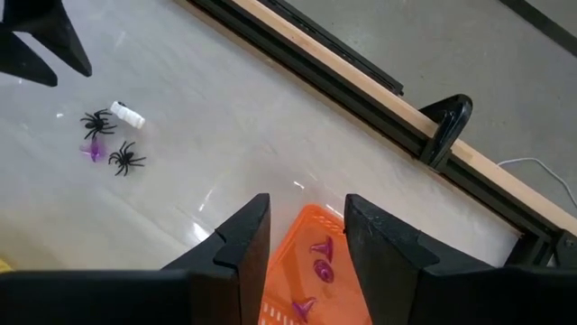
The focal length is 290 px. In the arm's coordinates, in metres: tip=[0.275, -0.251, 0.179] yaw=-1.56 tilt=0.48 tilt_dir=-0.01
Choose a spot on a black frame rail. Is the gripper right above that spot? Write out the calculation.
Black frame rail: at (539, 245)
Going straight down, the gripper lands at: (295, 200)
Offset right in the image ≈ 0.238 m
Offset up in the image ≈ -0.043 m
Image right, in the arm's axes = (cos(yaw), sin(yaw)) = (cos(-1.56), sin(-1.56)) = (0.011, -1.000)
Image up, in the arm's axes = (-sin(yaw), cos(yaw)) = (1.000, 0.011)
Move = offset right * image right + offset up * image up = 0.238 * (0.011, -1.000) + (-0.043) * (1.000, 0.011) = (-0.040, -0.238) m
Goal = tip + move = (0.275, -0.251) + (-0.040, -0.238) = (0.235, -0.489) m
Length of the move = sqrt((-0.040)^2 + (-0.238)^2) = 0.241 m
Lined up (within 0.02 m)? 0.241 >= 0.02, so no
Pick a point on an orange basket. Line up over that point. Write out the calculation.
Orange basket: at (293, 284)
Going straight down, the gripper lands at: (295, 200)
Offset right in the image ≈ -0.002 m
Offset up in the image ≈ -0.080 m
Image right, in the arm's axes = (cos(yaw), sin(yaw)) = (cos(-1.56), sin(-1.56)) = (0.011, -1.000)
Image up, in the arm's axes = (-sin(yaw), cos(yaw)) = (1.000, 0.011)
Move = offset right * image right + offset up * image up = -0.002 * (0.011, -1.000) + (-0.080) * (1.000, 0.011) = (-0.080, 0.001) m
Goal = tip + move = (0.275, -0.251) + (-0.080, 0.001) = (0.195, -0.250) m
Length of the move = sqrt((-0.080)^2 + 0.001^2) = 0.080 m
Lined up before moving (within 0.02 m)? 0.080 >= 0.02, so no
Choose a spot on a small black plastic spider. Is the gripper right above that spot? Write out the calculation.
Small black plastic spider: at (123, 156)
Going straight down, the gripper lands at: (295, 200)
Offset right in the image ≈ -0.166 m
Offset up in the image ≈ 0.041 m
Image right, in the arm's axes = (cos(yaw), sin(yaw)) = (cos(-1.56), sin(-1.56)) = (0.011, -1.000)
Image up, in the arm's axes = (-sin(yaw), cos(yaw)) = (1.000, 0.011)
Move = offset right * image right + offset up * image up = -0.166 * (0.011, -1.000) + 0.041 * (1.000, 0.011) = (0.039, 0.166) m
Goal = tip + move = (0.275, -0.251) + (0.039, 0.166) = (0.314, -0.085) m
Length of the move = sqrt(0.039^2 + 0.166^2) = 0.171 m
Lined up (within 0.02 m)? 0.171 >= 0.02, so no
